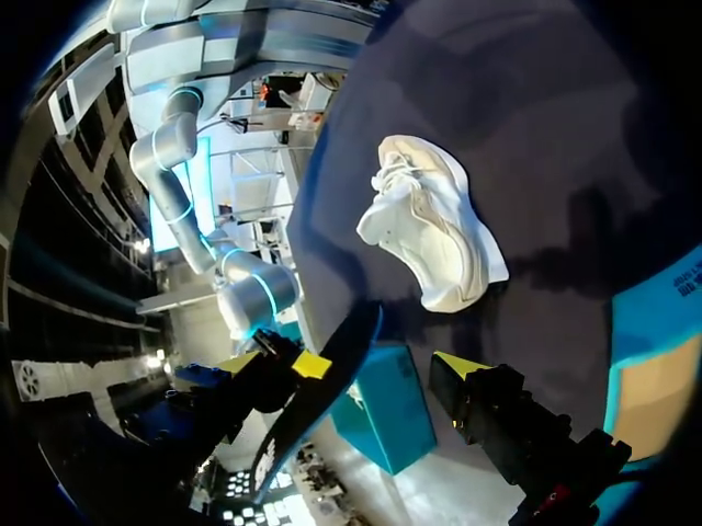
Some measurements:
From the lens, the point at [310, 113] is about 208.8 centimeters away.
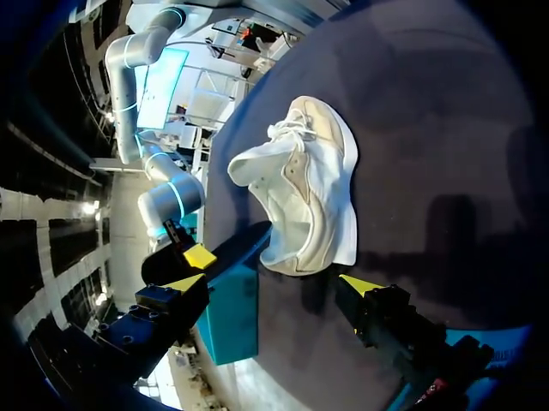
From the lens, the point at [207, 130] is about 334.7 centimeters away.
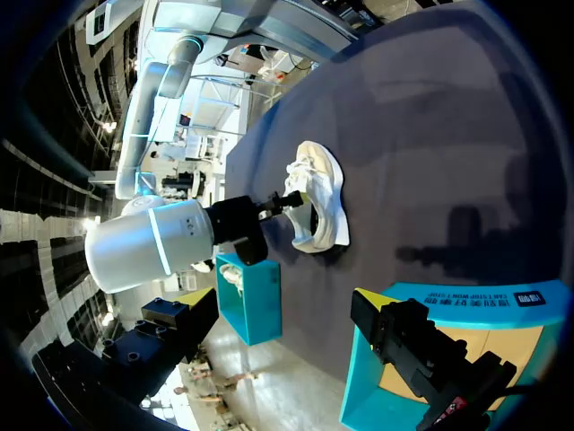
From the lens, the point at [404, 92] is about 26.9 centimeters away.
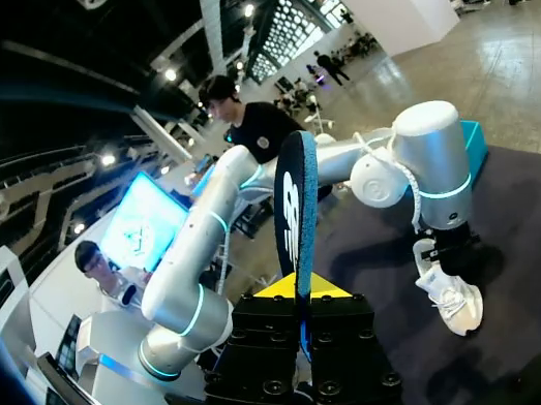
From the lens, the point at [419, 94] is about 245.3 centimeters away.
